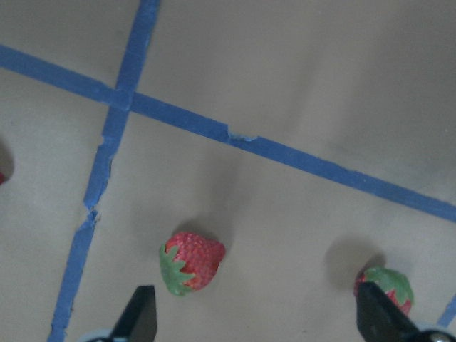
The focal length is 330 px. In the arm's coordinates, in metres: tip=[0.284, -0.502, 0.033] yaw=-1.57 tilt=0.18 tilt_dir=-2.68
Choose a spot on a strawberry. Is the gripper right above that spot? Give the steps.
Strawberry: at (190, 256)
Going straight down, the gripper lands at: (244, 252)
Gap right in the picture ≈ -0.030 m
Gap up in the picture ≈ 0.014 m
Picture right, in the arm's axes = (cos(yaw), sin(yaw)) = (cos(-1.57), sin(-1.57)) = (0.001, -1.000)
Picture up, in the arm's axes = (-sin(yaw), cos(yaw)) = (1.000, 0.001)
Move = gap right × picture right + gap up × picture up = -0.030 × (0.001, -1.000) + 0.014 × (1.000, 0.001) = (0.014, 0.030) m
New position = tip + move = (0.284, -0.502) + (0.014, 0.030) = (0.298, -0.472) m
Distance to move = √(0.014² + 0.030²) = 0.033 m
Lined up (within 0.02 m)? 0.033 ≥ 0.02, so no
